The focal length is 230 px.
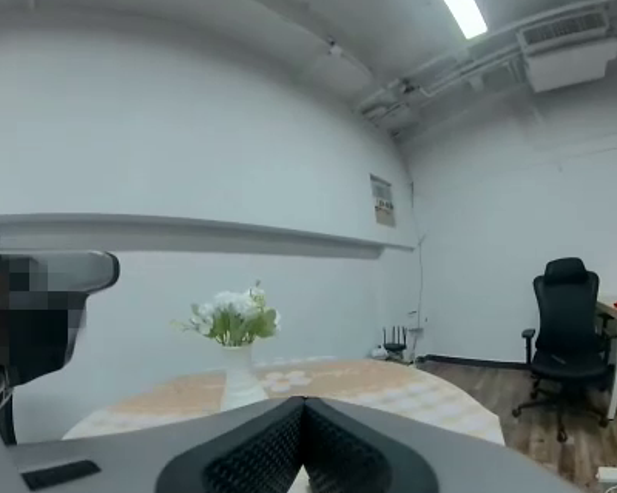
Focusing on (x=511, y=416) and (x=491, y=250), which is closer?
(x=511, y=416)

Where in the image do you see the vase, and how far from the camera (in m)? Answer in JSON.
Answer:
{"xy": [235, 368], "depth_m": 0.370}

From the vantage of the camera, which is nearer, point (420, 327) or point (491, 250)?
point (491, 250)

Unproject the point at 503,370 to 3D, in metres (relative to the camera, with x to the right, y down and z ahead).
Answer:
(2.023, 1.197, 1.747)

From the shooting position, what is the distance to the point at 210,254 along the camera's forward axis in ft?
4.42

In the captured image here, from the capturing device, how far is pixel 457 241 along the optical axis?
7.837ft

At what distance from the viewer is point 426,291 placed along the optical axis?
2.60 m

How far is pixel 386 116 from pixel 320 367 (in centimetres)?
282.0

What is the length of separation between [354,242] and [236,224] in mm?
1178

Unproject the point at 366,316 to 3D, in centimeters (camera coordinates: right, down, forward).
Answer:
(55.4, 65.9, 211.2)

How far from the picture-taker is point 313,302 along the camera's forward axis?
175.5 centimetres

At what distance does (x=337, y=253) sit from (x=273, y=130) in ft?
3.62

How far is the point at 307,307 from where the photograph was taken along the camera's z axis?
1.71 metres

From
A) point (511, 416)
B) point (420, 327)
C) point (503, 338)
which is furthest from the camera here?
point (420, 327)

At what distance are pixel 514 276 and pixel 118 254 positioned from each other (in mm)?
3190

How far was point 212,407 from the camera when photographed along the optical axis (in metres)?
0.49

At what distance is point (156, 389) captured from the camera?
0.61 meters

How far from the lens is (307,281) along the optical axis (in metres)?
1.76
